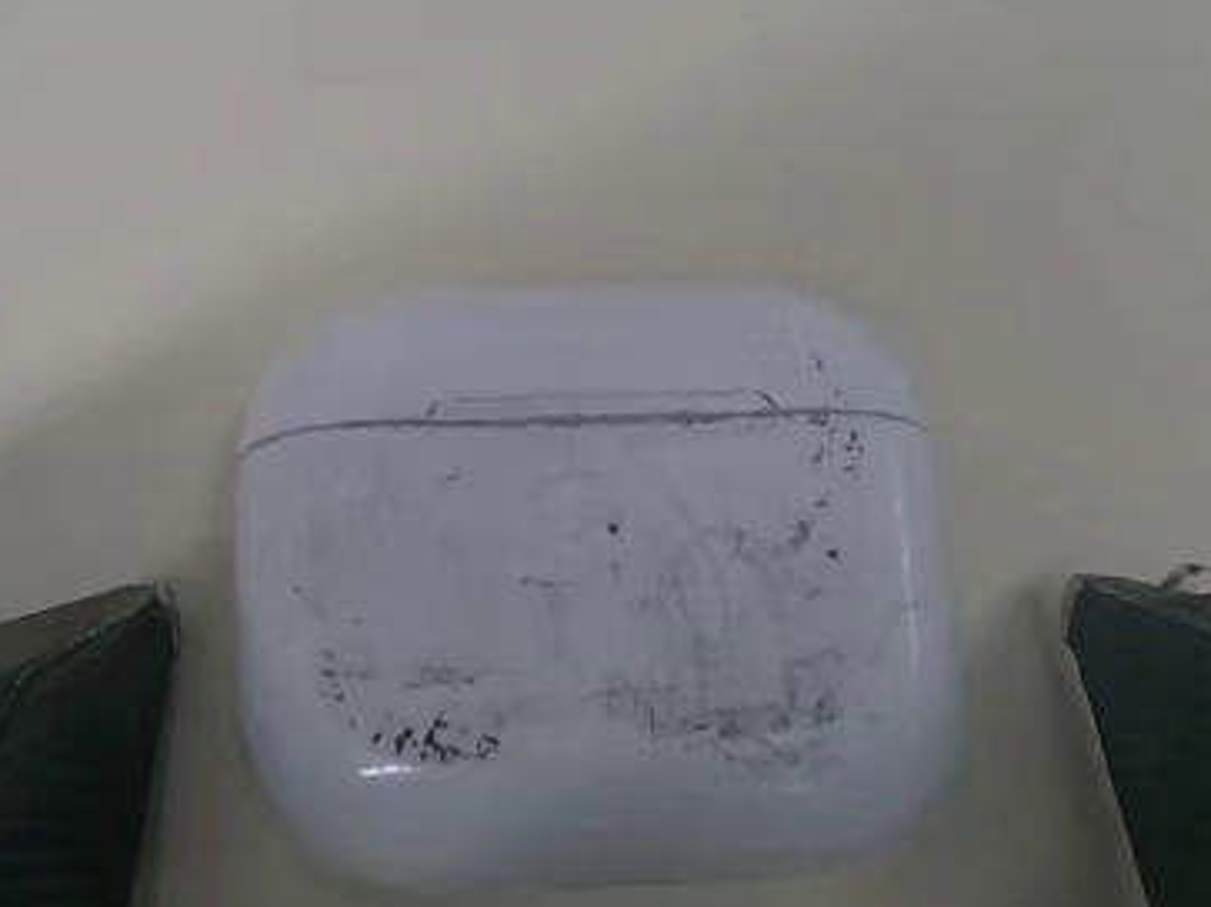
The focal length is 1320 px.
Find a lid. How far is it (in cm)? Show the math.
Pixel: (545, 355)
Edge pixels: (271, 377), (881, 347)
Size in pixels = √((881 − 271)² + (377 − 347)²) = 611 px
Physical size ≈ 4.3 cm
Distance = focal length × physical size / size in pixels = 1320 × 4.3 / 611 = 9.3 cm
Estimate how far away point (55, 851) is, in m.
0.073
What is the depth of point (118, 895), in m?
0.078
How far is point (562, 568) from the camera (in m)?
0.084
